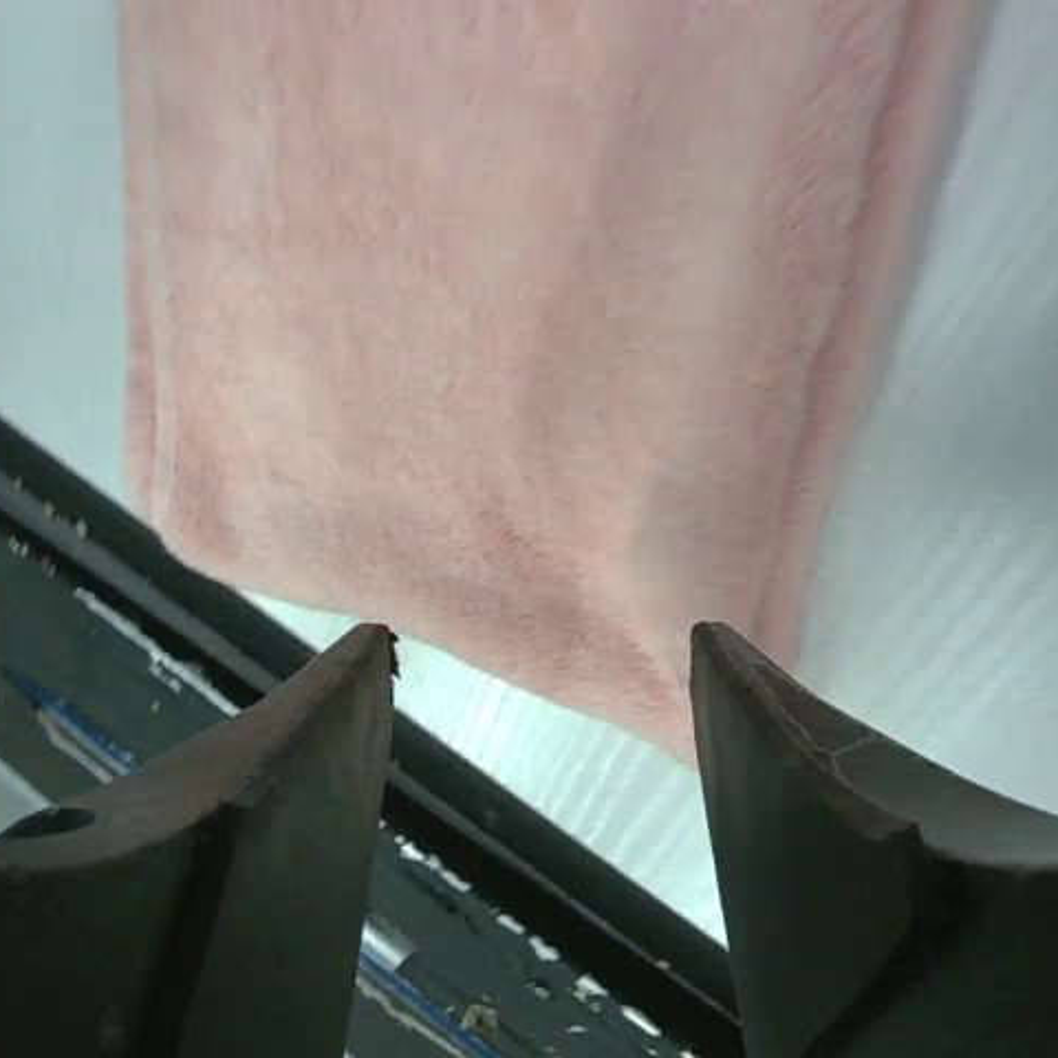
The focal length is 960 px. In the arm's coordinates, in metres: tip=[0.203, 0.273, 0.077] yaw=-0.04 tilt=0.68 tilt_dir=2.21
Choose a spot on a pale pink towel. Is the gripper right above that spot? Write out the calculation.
Pale pink towel: at (523, 225)
Where the gripper would land: (689, 502)
Offset right in the image ≈ -0.039 m
Offset up in the image ≈ 0.056 m
Image right, in the arm's axes = (cos(yaw), sin(yaw)) = (cos(-0.04), sin(-0.04)) = (0.999, -0.040)
Image up, in the arm's axes = (-sin(yaw), cos(yaw)) = (0.040, 0.999)
Move = offset right × image right + offset up × image up = -0.039 × (0.999, -0.040) + 0.056 × (0.040, 0.999) = (-0.037, 0.058) m
Goal = tip + move = (0.203, 0.273) + (-0.037, 0.058) = (0.166, 0.331) m
Length of the move = √((-0.037)² + 0.058²) = 0.069 m
Lined up (within 0.02 m)? 0.069 ≥ 0.02, so no
